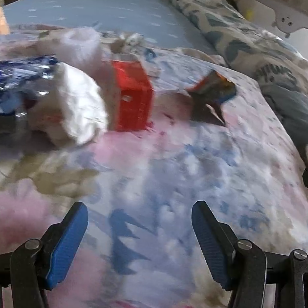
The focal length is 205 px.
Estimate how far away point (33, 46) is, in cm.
29.3
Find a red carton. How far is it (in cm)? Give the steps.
Location: (131, 97)
Edges: (119, 96), (153, 94)
Apparent span = √((153 − 119)² + (96 − 94)²) = 34 px
Actual span ≈ 2.9 cm
Depth = focal length × actual span ÷ apparent span = 205 × 2.9 ÷ 34 = 17.5 cm
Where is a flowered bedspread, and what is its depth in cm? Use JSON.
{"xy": [147, 173], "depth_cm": 17.4}
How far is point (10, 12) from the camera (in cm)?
66.5
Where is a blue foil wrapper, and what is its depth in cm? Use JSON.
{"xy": [5, 90], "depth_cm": 13.0}
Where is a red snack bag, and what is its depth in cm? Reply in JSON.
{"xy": [210, 89], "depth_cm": 20.9}
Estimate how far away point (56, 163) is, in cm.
16.1
